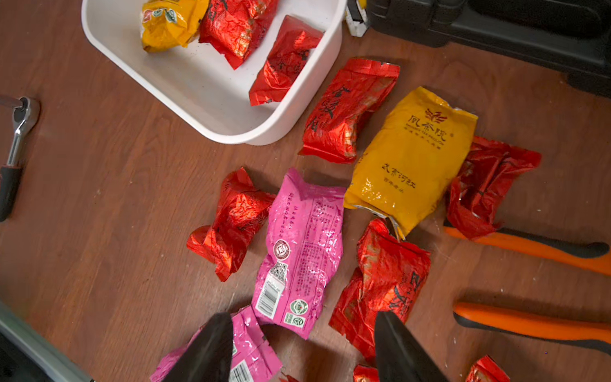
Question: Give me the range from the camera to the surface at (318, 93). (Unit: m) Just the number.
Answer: 0.262

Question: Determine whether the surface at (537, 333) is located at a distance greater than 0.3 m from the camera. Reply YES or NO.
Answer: NO.

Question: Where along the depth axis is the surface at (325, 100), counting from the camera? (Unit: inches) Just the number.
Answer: 9.5

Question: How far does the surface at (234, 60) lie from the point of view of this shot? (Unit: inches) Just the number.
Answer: 10.5

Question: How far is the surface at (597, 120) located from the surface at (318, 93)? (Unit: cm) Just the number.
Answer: 21.9

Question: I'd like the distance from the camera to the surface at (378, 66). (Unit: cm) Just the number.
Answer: 22.8

